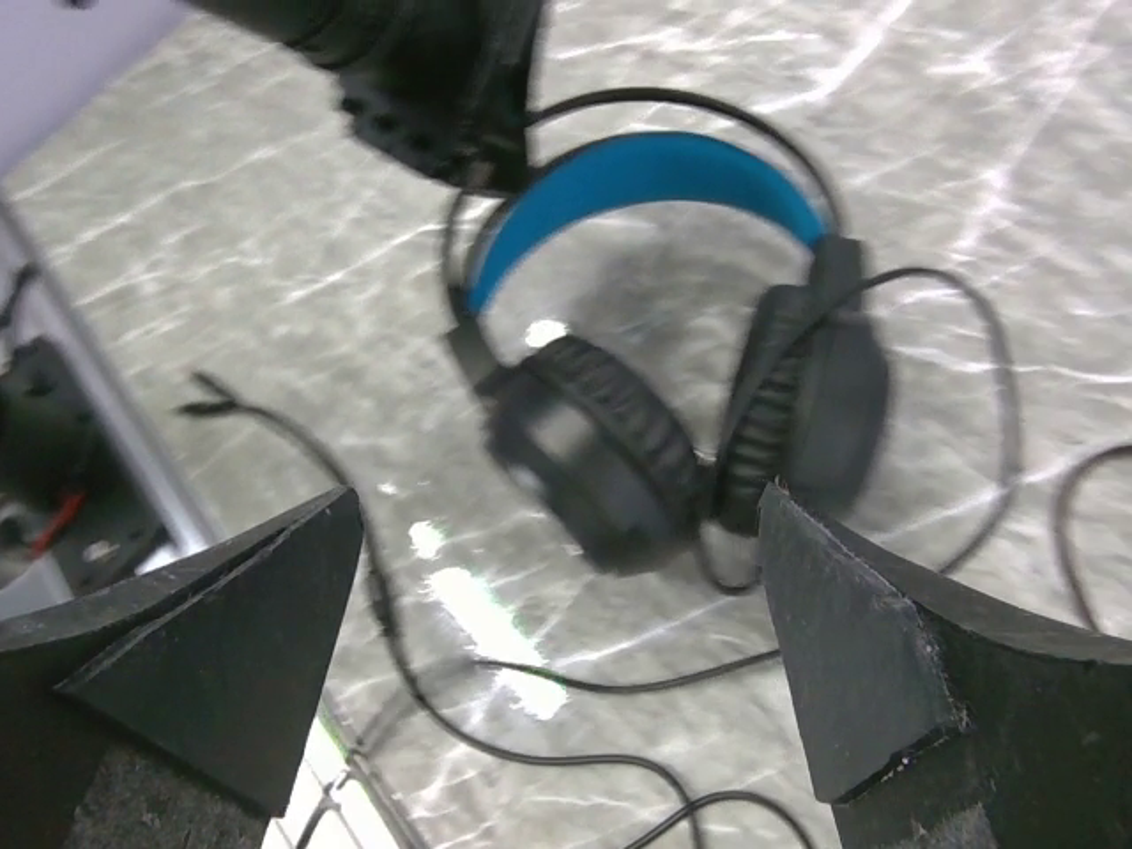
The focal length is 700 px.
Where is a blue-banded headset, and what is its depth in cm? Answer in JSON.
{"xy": [584, 434], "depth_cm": 24.3}
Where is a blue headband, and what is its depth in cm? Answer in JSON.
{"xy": [619, 172], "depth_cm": 32.7}
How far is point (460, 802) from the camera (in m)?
0.34
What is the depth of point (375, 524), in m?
0.39
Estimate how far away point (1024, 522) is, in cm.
31.9
